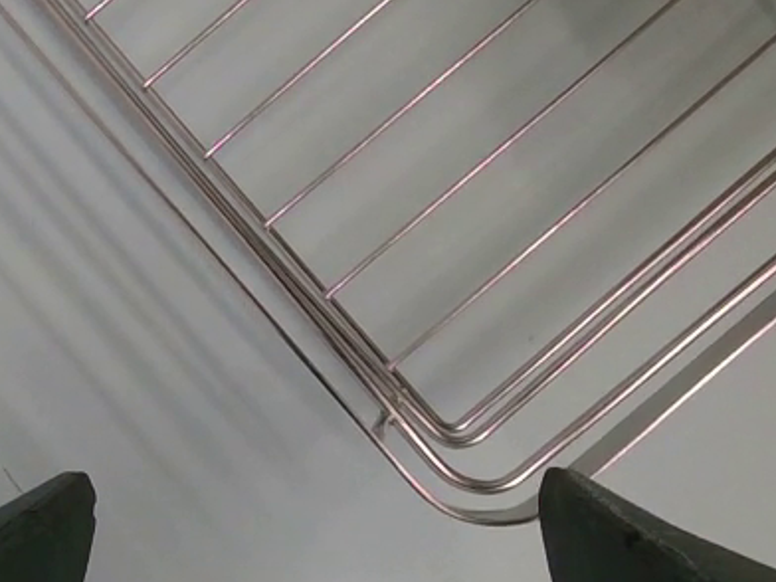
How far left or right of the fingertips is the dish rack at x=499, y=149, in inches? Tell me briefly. Roughly 2.5 inches right.
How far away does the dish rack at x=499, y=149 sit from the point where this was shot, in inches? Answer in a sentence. I'd estimate 10.3 inches.
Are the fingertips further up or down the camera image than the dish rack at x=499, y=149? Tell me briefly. In the camera image, the fingertips appear further down.
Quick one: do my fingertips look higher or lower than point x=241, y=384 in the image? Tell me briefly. In the image, the fingertips appear lower than point x=241, y=384.
